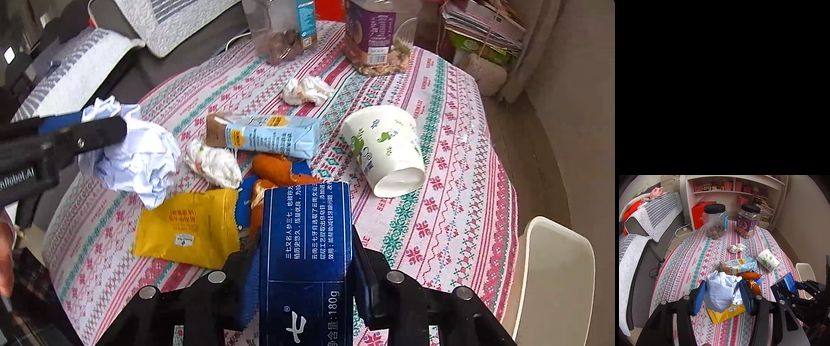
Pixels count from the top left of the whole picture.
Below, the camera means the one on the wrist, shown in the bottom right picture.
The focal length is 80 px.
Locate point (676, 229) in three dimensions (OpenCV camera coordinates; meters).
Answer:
(-0.561, -0.391, 0.796)

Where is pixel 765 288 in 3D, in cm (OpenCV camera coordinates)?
(15.0, 9.6, 25.0)

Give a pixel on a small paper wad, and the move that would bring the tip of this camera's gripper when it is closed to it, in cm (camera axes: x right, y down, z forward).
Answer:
(737, 248), offset (5.7, -9.0, 18.5)

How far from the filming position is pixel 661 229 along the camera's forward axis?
20.12 inches

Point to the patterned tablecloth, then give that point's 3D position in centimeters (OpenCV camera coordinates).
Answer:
(687, 262), at (-14.3, 0.0, 30.9)

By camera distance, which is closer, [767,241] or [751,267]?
[751,267]

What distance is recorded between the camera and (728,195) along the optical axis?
864mm

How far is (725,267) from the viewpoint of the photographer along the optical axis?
239 mm

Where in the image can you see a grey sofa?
(636, 248)

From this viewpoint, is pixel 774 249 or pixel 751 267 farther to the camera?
pixel 774 249

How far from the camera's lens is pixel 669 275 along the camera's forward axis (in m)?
0.266

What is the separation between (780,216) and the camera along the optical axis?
73.7 cm

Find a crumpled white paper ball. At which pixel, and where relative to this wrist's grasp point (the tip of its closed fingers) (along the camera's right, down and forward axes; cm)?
[720, 293], offset (-0.3, 0.8, -2.7)

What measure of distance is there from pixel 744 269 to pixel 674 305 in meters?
0.222

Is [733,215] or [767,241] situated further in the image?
[733,215]

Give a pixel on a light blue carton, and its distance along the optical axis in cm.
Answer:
(738,265), 24.8 cm

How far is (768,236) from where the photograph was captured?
1.421 ft

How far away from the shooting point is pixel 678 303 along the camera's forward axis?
0.062m

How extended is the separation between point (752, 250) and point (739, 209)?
103.3 cm

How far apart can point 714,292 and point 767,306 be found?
0.227 feet

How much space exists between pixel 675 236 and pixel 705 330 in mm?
974

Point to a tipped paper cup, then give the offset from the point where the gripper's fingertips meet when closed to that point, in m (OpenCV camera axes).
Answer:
(768,260), offset (0.168, -0.040, 0.137)

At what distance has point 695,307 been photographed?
0.209 feet
